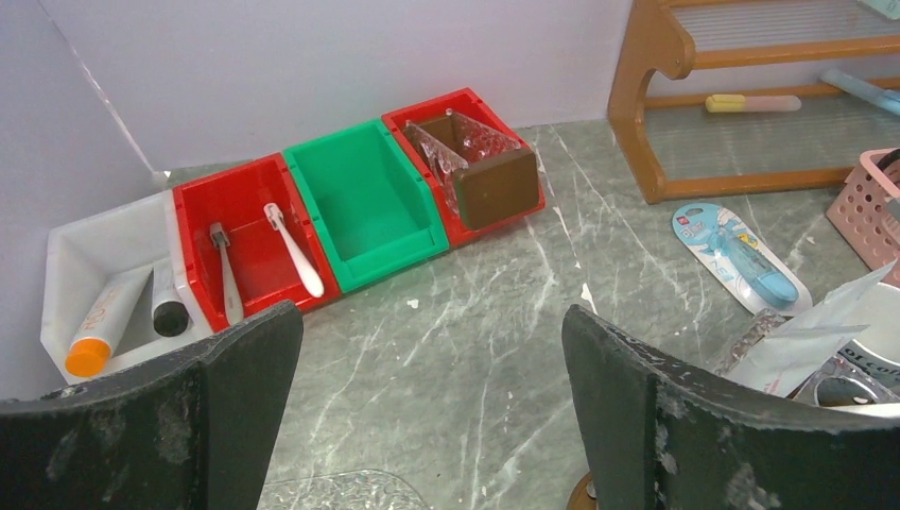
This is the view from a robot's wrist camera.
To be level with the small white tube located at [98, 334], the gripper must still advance 4.5 inches.
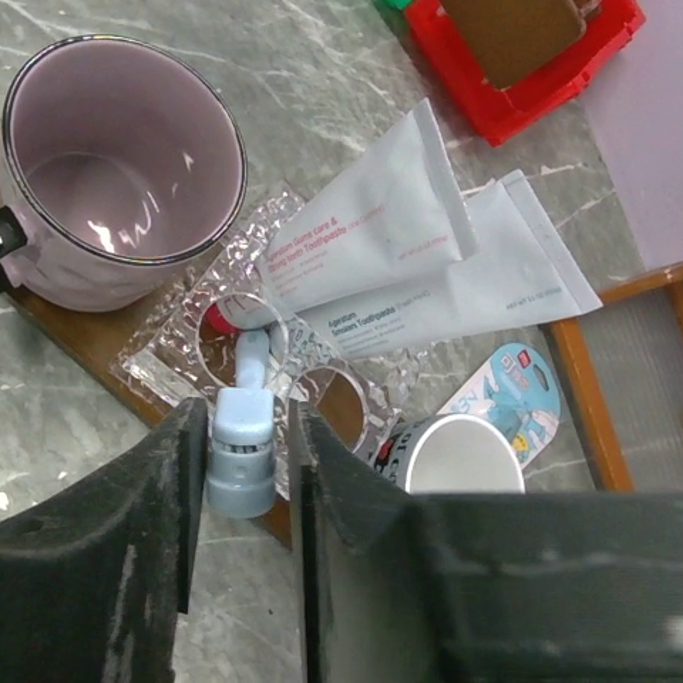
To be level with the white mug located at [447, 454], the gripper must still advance 2.5 inches.
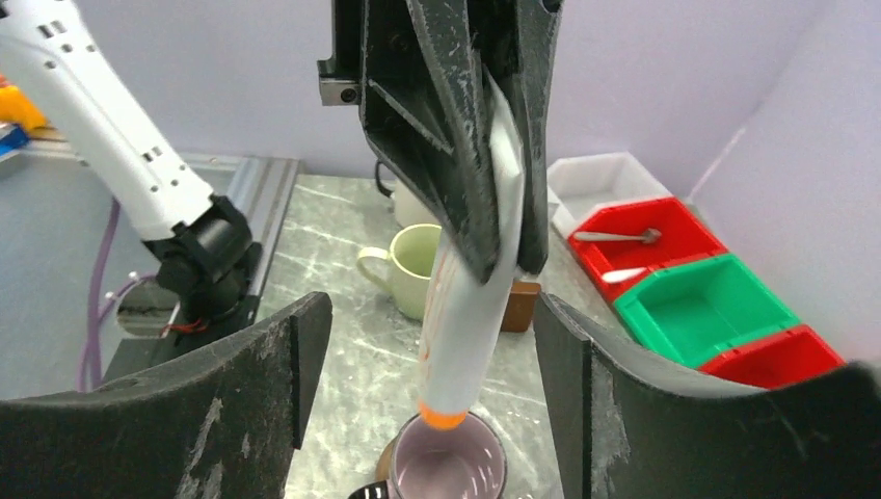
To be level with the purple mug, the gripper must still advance 1.3 inches.
